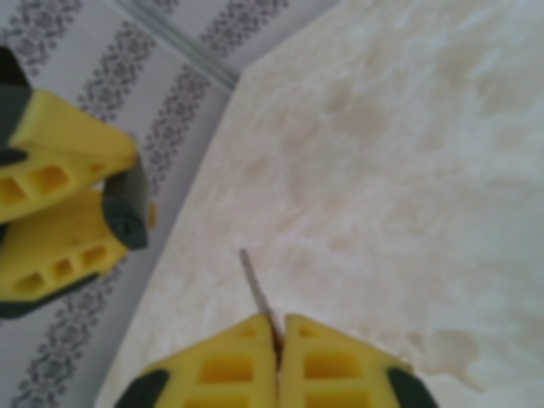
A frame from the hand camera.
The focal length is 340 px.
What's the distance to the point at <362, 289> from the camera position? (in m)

That's 0.240 metres.

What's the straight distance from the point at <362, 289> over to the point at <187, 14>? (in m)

I get 0.639 metres.

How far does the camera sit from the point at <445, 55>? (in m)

Its depth is about 0.278 metres.

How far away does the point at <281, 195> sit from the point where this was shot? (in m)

The point at <281, 195> sits about 0.380 metres away.

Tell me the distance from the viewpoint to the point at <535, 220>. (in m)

Roughly 0.176 metres from the viewpoint.

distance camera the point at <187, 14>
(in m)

It's about 0.646 metres away.

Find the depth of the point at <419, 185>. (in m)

Depth: 0.242 metres.

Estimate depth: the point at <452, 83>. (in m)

It's about 0.259 metres away.

